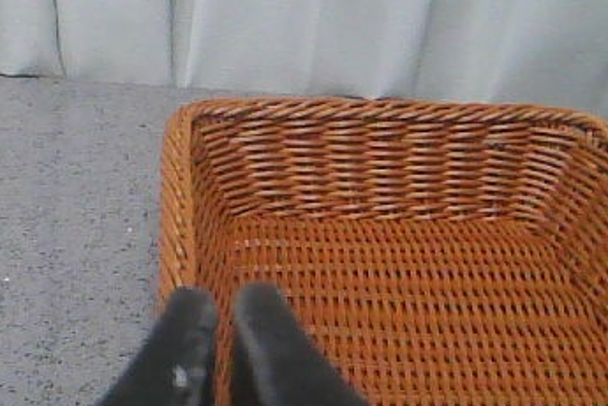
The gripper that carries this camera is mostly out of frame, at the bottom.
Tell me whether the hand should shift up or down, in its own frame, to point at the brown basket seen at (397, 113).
down
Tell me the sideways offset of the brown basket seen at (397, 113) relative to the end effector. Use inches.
3.9 in right
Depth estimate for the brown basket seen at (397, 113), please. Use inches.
18.4 in
